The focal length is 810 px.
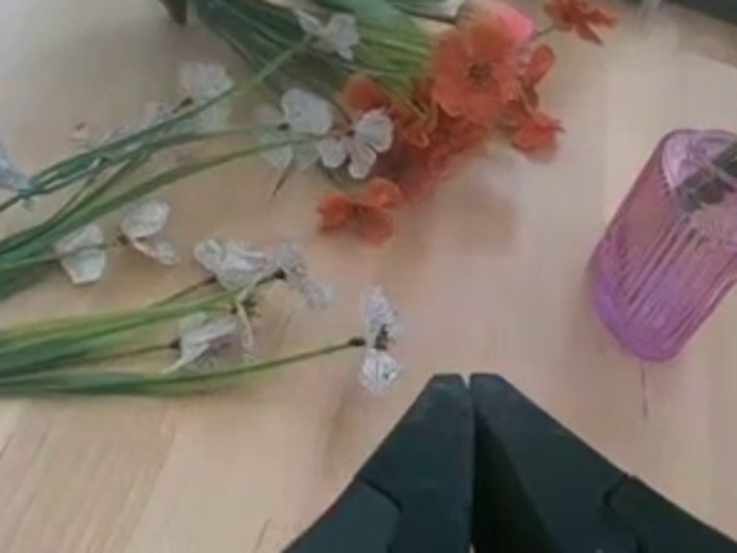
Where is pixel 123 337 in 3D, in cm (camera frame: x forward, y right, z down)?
(27.6, -8.3, 2.1)

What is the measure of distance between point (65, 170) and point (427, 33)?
22.1 centimetres

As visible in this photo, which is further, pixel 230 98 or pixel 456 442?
pixel 230 98

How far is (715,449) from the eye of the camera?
11.87 inches

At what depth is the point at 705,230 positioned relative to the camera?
0.270 m

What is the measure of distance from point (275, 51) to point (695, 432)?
0.251 metres

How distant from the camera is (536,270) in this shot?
1.131ft

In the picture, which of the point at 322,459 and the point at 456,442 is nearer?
the point at 456,442

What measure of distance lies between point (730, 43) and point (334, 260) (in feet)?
1.145

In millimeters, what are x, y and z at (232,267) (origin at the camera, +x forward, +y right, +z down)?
(301, -50, -3)

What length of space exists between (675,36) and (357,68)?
0.831 feet

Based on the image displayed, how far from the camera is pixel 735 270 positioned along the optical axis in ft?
0.936

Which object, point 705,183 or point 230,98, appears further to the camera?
point 230,98

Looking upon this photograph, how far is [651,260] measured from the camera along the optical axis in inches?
11.58

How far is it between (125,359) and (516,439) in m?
0.213

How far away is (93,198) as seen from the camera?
1.010 ft

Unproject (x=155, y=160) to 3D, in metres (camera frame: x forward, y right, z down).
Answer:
(0.334, -0.086, -0.047)

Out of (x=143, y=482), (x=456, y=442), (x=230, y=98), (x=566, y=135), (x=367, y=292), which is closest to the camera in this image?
(x=456, y=442)

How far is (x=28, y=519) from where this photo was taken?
234 millimetres

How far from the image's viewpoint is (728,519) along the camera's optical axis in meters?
0.282

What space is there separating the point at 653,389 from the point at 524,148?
0.465 ft

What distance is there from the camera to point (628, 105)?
0.448m

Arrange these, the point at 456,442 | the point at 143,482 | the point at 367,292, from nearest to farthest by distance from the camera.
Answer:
the point at 456,442 → the point at 143,482 → the point at 367,292
